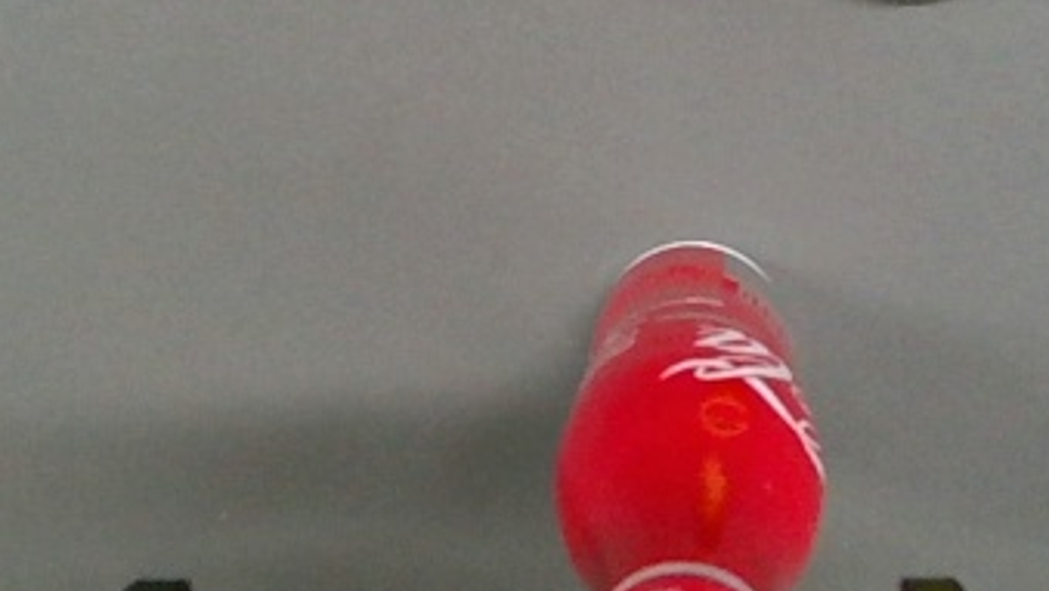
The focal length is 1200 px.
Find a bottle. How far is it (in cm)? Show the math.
Position in the image: (688, 453)
Opposite edges: (564, 530), (815, 530)
Span in the image = 815 - 564 = 251 px
Physical span ≈ 4.1 cm
Distance = focal length · physical span / span in the image = 1200 · 4.1 / 251 = 19.6 cm
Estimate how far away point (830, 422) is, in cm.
34.1
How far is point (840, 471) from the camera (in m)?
0.344
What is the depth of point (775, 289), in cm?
33.5
